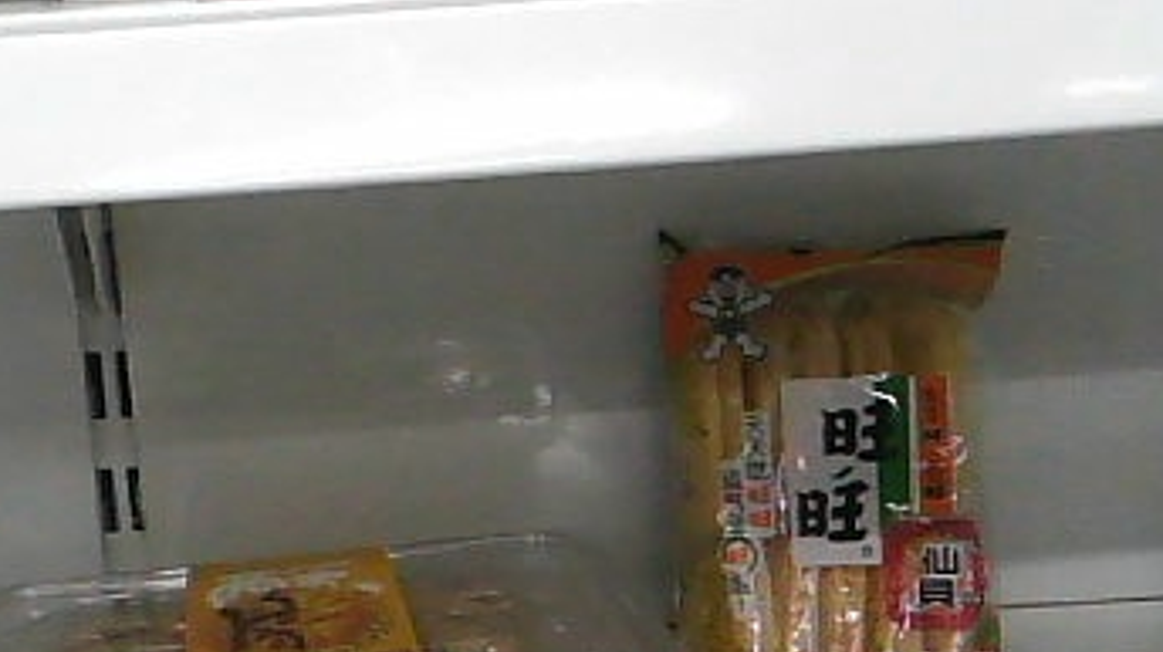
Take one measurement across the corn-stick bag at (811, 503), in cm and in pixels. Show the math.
True span ≈ 10.7 cm
Edges: (682, 506), (976, 500)
Span in pixels = √((976 − 682)² + (506 − 500)²) = 294 px
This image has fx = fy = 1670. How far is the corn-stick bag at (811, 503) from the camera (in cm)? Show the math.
Depth = focal length × true span / span in pixels = 1670 × 10.7 / 294 = 60.8 cm
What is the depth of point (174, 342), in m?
0.672
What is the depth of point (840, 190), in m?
0.665
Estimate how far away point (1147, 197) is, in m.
0.671
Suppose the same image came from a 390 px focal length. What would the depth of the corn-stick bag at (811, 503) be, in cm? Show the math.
Depth = focal length × true span / span in pixels = 390 × 10.7 / 294 = 14.2 cm
